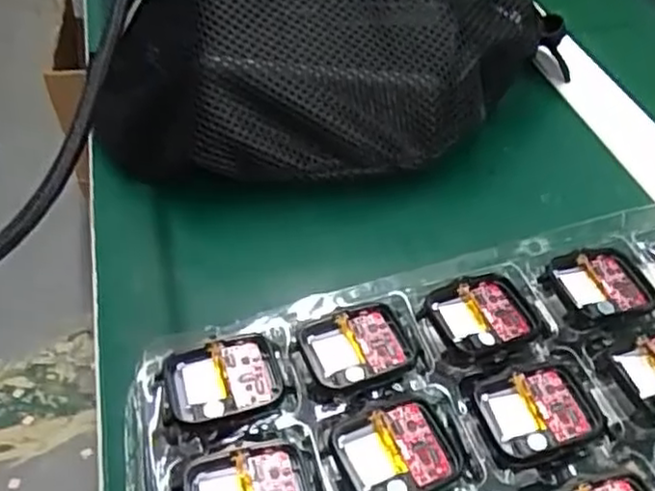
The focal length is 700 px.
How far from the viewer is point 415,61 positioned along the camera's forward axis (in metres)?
0.363

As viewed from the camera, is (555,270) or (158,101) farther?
(158,101)

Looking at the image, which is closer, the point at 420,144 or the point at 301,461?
the point at 301,461

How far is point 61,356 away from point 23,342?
65 mm

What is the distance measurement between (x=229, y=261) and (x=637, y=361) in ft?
0.673

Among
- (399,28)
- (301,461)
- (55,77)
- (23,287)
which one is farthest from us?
(23,287)

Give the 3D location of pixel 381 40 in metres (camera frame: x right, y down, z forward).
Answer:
(0.028, -0.104, 0.360)

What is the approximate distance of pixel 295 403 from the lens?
0.272 meters

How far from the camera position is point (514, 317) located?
11.50 inches

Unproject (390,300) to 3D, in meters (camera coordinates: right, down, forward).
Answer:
(0.028, 0.024, 0.302)

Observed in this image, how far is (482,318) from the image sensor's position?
29.4 centimetres

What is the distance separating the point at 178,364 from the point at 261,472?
5.9 cm

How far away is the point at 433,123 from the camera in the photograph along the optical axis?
1.217 feet

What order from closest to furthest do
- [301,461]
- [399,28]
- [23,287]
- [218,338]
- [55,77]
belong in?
[301,461]
[218,338]
[399,28]
[55,77]
[23,287]

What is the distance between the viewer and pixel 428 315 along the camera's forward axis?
0.295 meters

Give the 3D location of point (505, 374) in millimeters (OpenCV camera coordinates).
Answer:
(72, 52, 275)

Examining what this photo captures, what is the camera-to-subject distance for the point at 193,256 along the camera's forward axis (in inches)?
14.57

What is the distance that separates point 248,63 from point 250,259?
3.92 inches

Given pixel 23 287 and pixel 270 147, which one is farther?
pixel 23 287

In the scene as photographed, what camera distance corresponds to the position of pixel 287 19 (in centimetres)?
35.3

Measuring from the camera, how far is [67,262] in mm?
1189

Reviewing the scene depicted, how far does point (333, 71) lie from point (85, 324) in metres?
0.965

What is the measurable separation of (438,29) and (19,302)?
1008 millimetres
